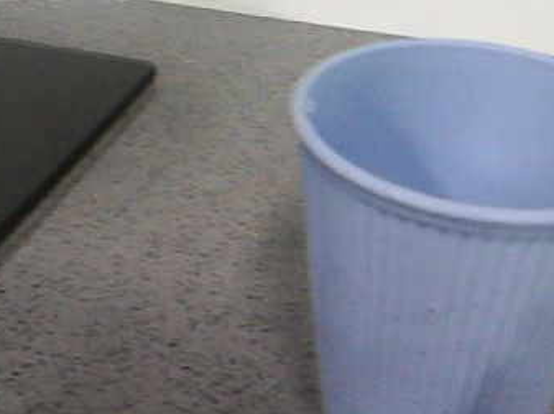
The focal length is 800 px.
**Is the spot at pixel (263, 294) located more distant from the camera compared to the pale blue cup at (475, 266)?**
yes

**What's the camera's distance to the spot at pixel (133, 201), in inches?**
13.0

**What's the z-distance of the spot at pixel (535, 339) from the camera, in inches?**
6.4

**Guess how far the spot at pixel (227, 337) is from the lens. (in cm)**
26.6

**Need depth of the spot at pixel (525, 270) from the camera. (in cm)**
15.0

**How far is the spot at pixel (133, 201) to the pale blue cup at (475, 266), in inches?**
8.0

